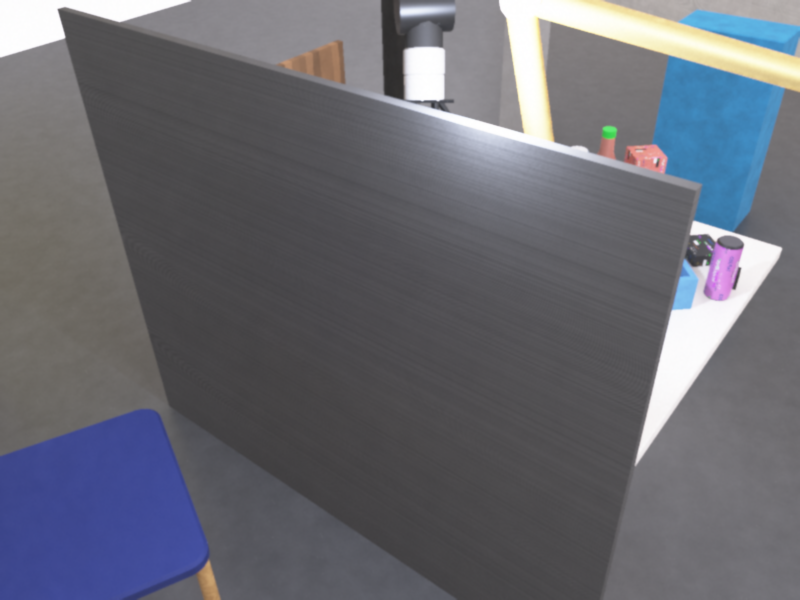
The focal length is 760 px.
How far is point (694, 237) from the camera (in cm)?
172.8
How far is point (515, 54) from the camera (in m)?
1.15
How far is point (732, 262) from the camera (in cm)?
151.9
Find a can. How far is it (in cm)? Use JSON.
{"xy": [723, 267], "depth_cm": 153.0}
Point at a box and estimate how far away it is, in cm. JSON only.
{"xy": [700, 250], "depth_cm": 168.5}
